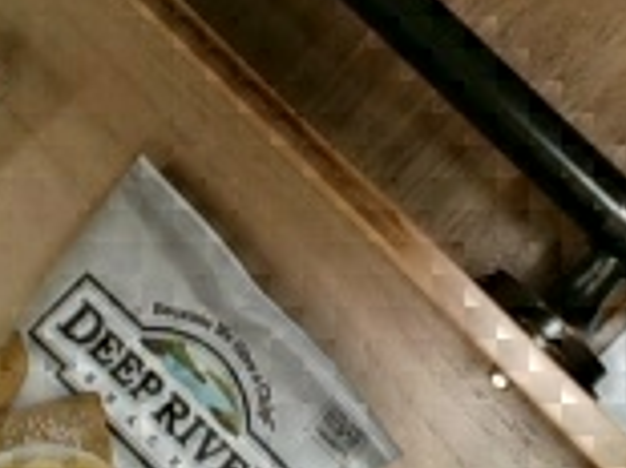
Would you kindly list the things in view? In view are a bag of chips, a wooden surface with a raised edge, and a glossy black bar with a dark fitting near its end.
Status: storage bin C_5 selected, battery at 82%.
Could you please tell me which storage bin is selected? The selected storage bin is C_5.
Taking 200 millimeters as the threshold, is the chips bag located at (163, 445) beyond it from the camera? Yes
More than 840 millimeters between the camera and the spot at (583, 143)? No
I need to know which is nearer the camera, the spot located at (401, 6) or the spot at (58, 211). The spot located at (401, 6)
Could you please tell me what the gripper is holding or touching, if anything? Nothing can be seen being held or touched by a gripper in this photo.
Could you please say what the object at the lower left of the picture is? It is a grey bag of Deep River snacks with chips pictured on it.
